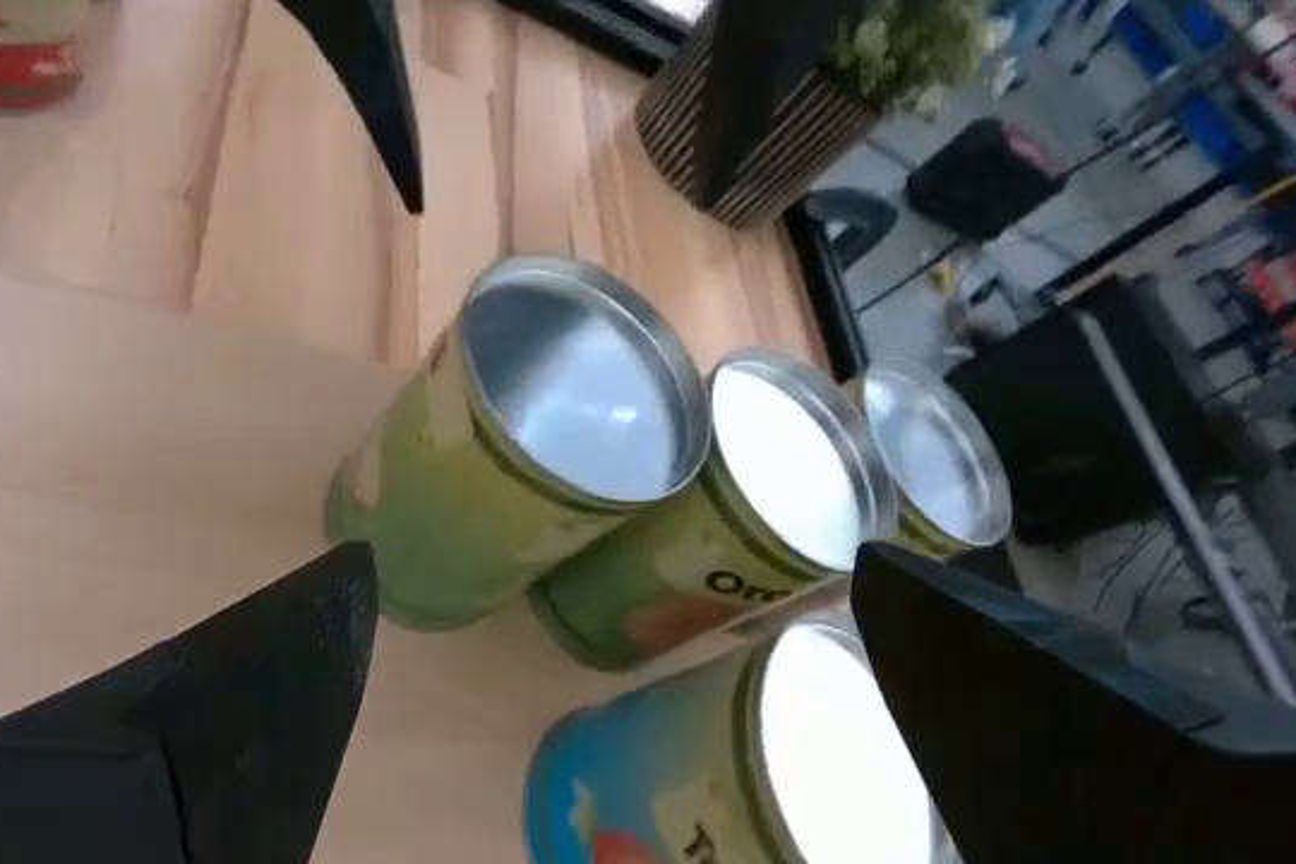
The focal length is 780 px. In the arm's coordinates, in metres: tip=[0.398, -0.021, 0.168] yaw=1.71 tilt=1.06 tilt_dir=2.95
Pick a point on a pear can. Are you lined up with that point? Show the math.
Pear can: pixel (514, 452)
Going straight down, the gripper lands at: (339, 755)
Offset right in the image ≈ 0.002 m
Offset up in the image ≈ 0.042 m
Image right, in the arm's axes = (cos(yaw), sin(yaw)) = (cos(1.71), sin(1.71)) = (-0.139, 0.990)
Image up, in the arm's axes = (-sin(yaw), cos(yaw)) = (-0.990, -0.139)
Move = offset right · image right + offset up · image up = 0.002 · (-0.139, 0.990) + 0.042 · (-0.990, -0.139) = (-0.042, -0.004) m
Goal = tip + move = (0.398, -0.021) + (-0.042, -0.004) = (0.356, -0.025) m
Distance to move = √((-0.042)² + (-0.004)²) = 0.042 m
Lined up (within 0.02 m)? 0.042 ≥ 0.02, so no
